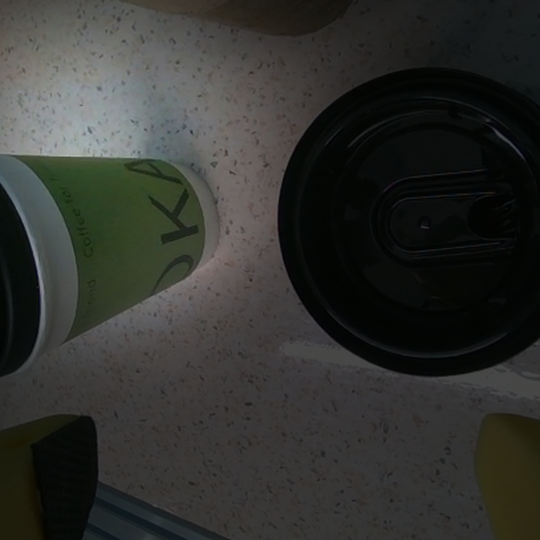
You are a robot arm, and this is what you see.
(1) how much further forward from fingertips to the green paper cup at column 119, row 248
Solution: 0.118 metres
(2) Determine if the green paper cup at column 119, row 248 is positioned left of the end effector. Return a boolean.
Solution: true
